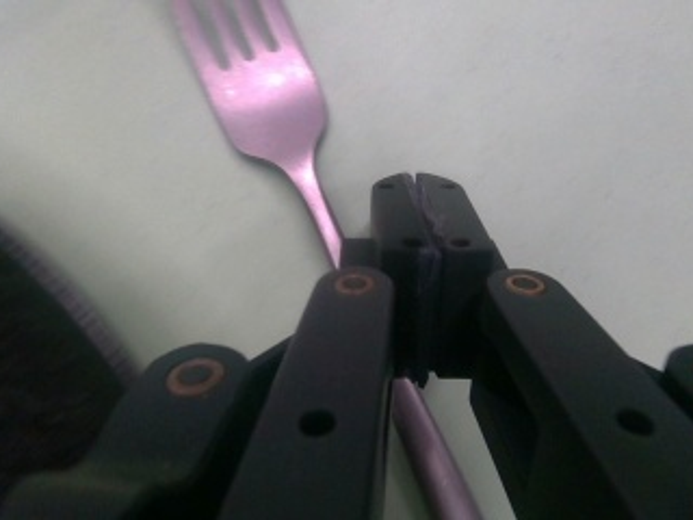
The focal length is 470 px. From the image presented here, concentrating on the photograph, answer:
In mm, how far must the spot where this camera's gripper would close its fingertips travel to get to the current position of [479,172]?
27

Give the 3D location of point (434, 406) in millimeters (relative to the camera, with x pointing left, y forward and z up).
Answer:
(-20, 104, -33)

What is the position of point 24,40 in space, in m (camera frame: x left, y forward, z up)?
(0.070, 0.107, 0.048)

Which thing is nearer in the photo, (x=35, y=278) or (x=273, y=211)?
(x=35, y=278)

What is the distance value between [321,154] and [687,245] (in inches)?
3.77

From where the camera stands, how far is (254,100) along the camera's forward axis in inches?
4.34

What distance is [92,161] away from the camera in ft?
0.353

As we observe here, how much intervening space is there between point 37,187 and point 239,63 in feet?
0.169

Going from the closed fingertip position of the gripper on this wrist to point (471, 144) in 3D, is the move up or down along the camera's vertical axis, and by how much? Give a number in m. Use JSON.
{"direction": "up", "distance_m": 0.024}

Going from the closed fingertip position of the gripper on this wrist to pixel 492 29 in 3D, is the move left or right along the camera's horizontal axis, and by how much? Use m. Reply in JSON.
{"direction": "right", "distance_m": 0.024}

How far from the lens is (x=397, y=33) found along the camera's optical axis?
114 millimetres

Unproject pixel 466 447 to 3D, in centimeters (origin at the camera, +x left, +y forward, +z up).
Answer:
(-2.9, 10.9, -4.4)

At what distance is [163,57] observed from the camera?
0.361 feet

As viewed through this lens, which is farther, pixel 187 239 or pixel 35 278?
pixel 187 239

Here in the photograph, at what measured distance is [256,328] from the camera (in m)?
0.108

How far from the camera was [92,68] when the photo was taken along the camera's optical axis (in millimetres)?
109

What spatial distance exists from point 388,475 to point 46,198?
0.311 feet

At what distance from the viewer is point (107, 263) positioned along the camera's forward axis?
10.7cm

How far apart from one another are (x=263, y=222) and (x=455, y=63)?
61 mm

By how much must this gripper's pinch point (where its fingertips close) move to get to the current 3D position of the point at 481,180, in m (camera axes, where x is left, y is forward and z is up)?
(-0.020, 0.006, 0.015)

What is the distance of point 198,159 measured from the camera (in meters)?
0.110

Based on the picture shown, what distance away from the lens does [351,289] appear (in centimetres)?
7.4
